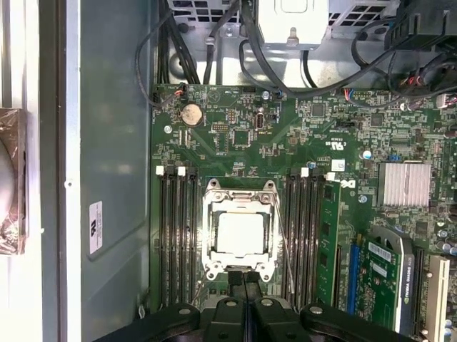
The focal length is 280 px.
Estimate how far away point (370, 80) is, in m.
0.285
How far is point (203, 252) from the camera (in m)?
0.284
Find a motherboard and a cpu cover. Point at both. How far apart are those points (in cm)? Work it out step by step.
Motherboard: pixel (235, 136), depth: about 27.9 cm
Cpu cover: pixel (208, 228), depth: about 28.2 cm
Difference in the image plane: about 9.5 cm
Depth difference = 28.2 - 27.9 = 0.3 cm
Straight-line distance = sqrt(difference in the image plane^2 + depth difference^2) = sqrt(9.5^2 + 0.3^2) = 9.5 cm
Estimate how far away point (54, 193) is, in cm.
13.2
